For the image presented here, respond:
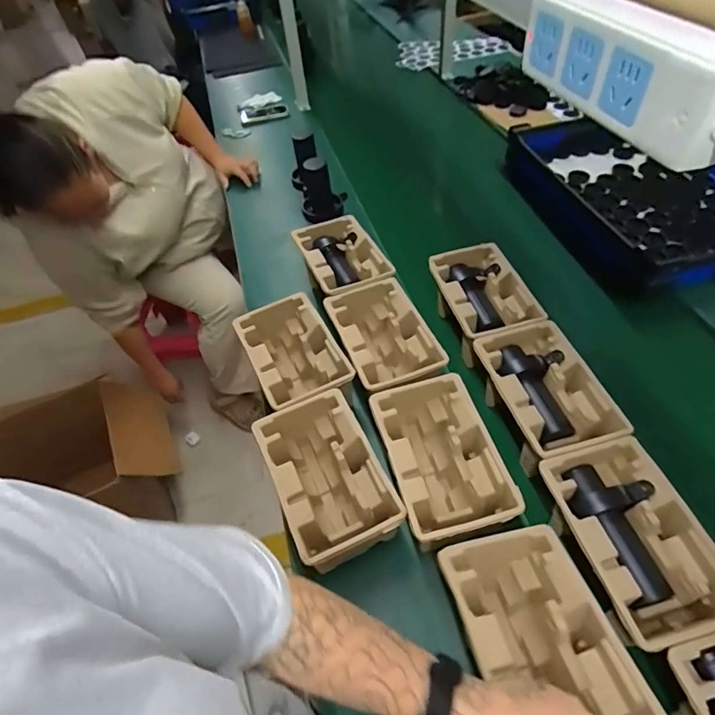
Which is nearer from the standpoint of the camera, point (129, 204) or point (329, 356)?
point (329, 356)

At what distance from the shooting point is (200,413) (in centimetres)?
163.2

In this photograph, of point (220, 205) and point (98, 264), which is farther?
point (220, 205)

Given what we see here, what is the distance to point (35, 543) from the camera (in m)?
0.208

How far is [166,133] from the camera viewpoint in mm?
1042

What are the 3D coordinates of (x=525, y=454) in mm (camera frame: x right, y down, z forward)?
(259, 149, 687)

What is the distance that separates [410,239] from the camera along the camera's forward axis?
204.8cm

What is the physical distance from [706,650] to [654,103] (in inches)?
21.81

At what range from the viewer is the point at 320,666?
0.339 m

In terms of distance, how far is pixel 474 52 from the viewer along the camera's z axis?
1.714 m

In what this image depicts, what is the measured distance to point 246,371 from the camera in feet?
4.612

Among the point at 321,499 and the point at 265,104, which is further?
the point at 265,104

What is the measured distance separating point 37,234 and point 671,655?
4.114 feet

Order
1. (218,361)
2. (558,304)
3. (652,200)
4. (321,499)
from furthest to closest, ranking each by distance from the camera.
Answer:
1. (218,361)
2. (558,304)
3. (652,200)
4. (321,499)

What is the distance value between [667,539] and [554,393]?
0.778 feet

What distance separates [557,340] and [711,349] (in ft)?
1.146

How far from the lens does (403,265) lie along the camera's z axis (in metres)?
2.018

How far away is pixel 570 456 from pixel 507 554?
0.158m

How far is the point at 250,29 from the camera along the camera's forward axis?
2.045 meters

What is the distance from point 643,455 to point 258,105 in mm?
1613

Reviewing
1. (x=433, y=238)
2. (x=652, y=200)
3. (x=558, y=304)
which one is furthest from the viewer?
(x=433, y=238)

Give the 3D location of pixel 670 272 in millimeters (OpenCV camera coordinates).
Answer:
(597, -161, 852)

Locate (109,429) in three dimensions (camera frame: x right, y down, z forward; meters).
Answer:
(-0.762, 0.222, 1.371)
